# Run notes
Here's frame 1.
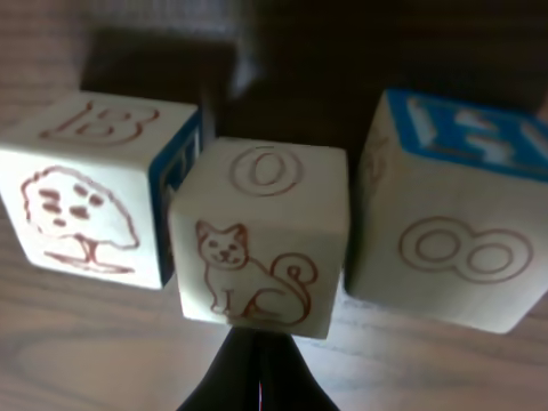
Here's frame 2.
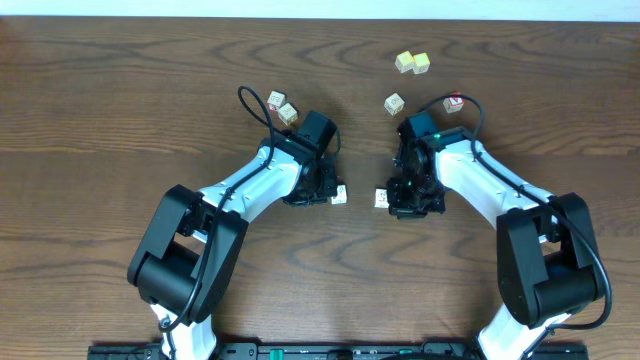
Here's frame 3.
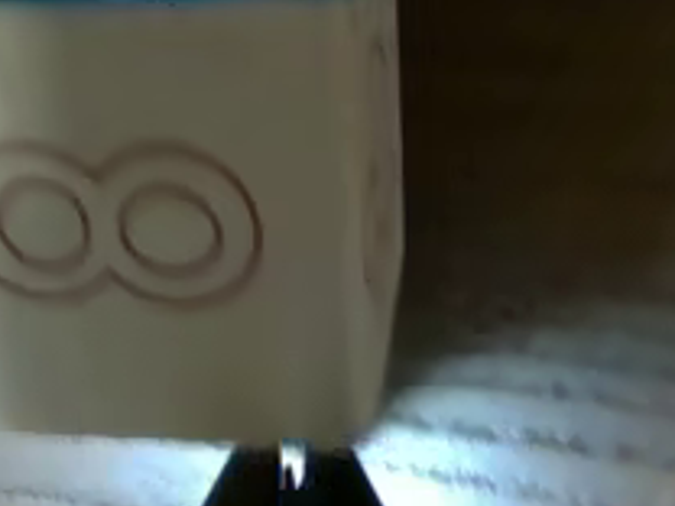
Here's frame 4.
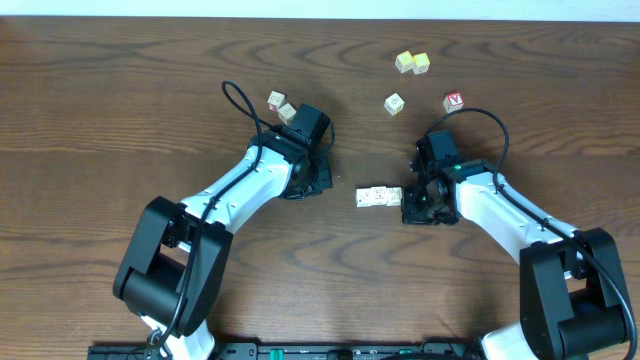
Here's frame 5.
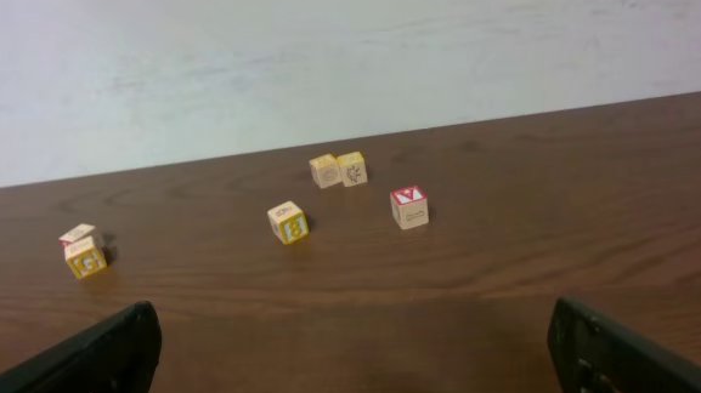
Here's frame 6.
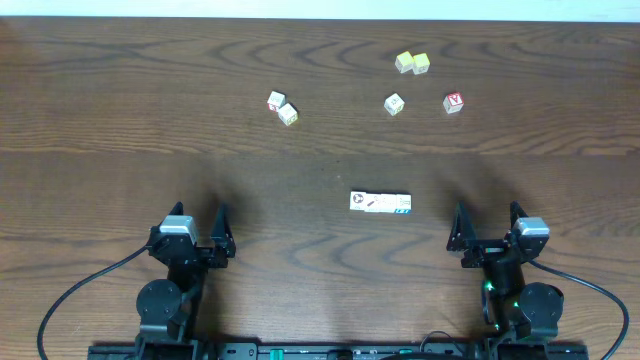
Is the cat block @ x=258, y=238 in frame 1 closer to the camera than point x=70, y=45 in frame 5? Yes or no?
yes

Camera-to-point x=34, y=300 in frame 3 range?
6.5 cm

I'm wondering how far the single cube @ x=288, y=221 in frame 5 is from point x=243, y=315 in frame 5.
10.4 cm

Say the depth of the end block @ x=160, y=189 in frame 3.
6.1 cm

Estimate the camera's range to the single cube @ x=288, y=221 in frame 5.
40.2 cm

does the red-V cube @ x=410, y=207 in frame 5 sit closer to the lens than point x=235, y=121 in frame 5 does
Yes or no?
yes

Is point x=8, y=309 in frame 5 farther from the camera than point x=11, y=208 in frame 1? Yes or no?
yes

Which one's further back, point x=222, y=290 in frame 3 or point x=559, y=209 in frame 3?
point x=559, y=209 in frame 3

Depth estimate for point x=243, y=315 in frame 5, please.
33.8 cm

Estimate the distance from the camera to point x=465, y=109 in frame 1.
7.1 cm

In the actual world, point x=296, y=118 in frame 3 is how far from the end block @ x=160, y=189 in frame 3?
0.9 cm

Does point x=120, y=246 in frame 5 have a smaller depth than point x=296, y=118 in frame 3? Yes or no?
no

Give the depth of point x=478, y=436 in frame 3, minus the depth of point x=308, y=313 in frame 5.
-22.5 cm

